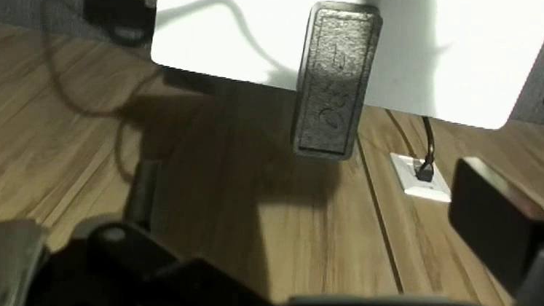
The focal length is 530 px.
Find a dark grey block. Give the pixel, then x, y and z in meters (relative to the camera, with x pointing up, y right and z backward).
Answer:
(337,79), at (0.057, 0.050, -0.421)

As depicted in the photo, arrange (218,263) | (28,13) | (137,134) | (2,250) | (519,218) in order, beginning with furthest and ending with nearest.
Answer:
(28,13), (137,134), (218,263), (519,218), (2,250)

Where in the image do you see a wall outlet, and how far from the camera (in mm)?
(422,179), 971 mm

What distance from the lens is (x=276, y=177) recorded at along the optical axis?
0.884 metres

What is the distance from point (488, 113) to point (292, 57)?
0.162 meters

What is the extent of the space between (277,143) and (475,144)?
0.459 metres

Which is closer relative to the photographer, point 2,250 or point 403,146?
point 2,250

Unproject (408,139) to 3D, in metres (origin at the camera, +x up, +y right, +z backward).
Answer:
(0.030, 0.280, -1.151)

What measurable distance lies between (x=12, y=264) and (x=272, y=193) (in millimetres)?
743

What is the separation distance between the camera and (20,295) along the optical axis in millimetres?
91

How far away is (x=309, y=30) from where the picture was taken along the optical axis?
421 mm

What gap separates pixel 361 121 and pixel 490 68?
30.08 inches

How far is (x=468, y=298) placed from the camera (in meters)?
0.711

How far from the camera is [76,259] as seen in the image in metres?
0.110

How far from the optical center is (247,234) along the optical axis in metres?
0.727

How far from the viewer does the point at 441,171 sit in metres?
1.037

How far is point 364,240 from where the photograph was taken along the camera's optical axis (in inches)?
30.55

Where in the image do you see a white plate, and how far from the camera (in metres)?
(230, 29), 0.436 metres

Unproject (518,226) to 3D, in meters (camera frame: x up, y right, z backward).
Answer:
(-0.017, 0.058, -0.135)

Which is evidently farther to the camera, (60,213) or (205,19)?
(60,213)
